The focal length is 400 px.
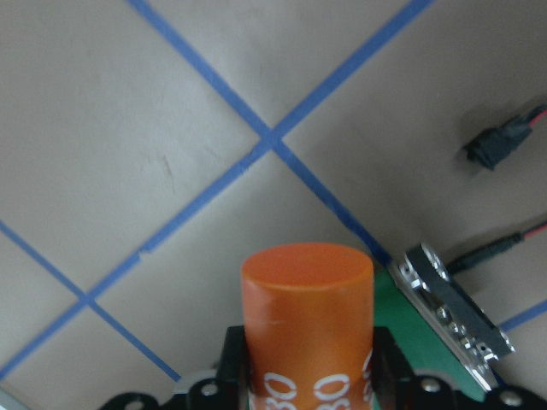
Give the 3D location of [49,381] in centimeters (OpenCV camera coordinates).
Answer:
(-24.1, 18.6, 42.1)

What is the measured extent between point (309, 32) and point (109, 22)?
137 millimetres

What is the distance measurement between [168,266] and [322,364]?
9.33 inches

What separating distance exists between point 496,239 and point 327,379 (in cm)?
21.5

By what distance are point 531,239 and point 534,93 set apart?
0.341ft

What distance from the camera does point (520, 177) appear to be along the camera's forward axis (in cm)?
27.0

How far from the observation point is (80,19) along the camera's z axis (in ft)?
0.894

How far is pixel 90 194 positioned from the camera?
325 millimetres

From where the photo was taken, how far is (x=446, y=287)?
0.776ft

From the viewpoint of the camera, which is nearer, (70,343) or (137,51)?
(137,51)

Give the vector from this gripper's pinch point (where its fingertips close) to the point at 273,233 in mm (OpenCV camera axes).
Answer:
(-14, -36, 154)

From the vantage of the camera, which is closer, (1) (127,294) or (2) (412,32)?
(2) (412,32)

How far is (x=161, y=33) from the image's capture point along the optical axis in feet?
0.881

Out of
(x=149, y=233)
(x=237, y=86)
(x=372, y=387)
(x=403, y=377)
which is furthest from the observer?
(x=149, y=233)

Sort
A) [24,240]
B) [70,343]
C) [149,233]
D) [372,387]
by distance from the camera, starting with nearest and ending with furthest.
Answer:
[372,387], [149,233], [24,240], [70,343]

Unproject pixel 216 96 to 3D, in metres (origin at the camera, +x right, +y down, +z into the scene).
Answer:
(-0.042, -0.077, 0.279)

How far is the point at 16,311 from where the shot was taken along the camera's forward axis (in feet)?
1.272

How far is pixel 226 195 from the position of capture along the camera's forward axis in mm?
307

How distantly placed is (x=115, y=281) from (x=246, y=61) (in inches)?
8.83

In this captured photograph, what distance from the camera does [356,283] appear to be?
12.8 centimetres

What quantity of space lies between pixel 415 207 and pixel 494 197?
0.053 m

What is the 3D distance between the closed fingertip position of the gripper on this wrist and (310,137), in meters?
0.161

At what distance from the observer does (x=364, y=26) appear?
249 mm

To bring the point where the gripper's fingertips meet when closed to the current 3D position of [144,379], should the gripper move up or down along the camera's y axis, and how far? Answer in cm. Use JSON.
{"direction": "down", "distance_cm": 11.7}

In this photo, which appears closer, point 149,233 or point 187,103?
point 187,103

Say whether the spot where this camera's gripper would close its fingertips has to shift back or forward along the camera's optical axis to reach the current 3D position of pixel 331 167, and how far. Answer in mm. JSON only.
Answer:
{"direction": "forward", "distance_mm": 127}

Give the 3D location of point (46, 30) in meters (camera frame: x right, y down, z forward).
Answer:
(-0.162, -0.125, 0.278)
